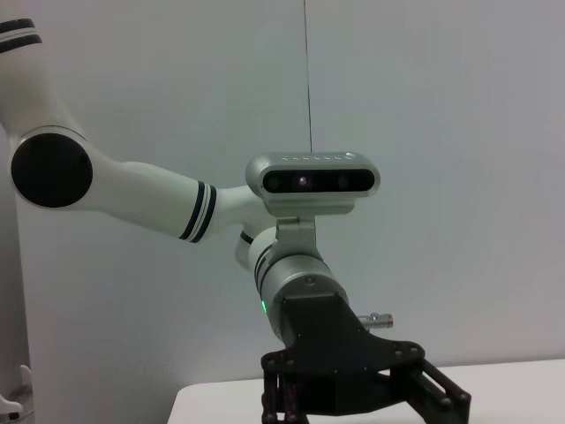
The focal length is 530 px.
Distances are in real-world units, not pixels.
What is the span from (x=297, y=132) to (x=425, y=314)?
1.084ft

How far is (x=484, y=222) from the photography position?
0.770m

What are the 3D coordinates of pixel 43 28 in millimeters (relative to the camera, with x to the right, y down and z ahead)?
(-297, -224, 655)

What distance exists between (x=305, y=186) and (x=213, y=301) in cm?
43.8

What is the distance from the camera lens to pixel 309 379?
30.8 centimetres

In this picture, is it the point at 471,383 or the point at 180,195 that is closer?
the point at 180,195

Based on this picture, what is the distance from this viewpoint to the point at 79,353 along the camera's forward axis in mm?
764

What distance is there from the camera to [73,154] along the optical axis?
0.413 m

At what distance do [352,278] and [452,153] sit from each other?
0.225 m

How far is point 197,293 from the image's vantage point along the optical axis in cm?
76.6

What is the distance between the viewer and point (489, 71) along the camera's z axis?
0.715m

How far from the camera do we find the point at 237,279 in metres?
0.767

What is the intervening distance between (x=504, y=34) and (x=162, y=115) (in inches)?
17.99

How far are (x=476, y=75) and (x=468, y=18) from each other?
0.074 m

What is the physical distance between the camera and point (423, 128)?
72.4cm

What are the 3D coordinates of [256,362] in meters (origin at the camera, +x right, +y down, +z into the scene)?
(-0.047, 0.220, 0.788)

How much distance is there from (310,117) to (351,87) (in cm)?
6.6

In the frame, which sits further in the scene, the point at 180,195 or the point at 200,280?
the point at 200,280

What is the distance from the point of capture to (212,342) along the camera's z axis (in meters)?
0.779

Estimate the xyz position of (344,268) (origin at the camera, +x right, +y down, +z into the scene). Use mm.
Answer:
(82, 80, 774)
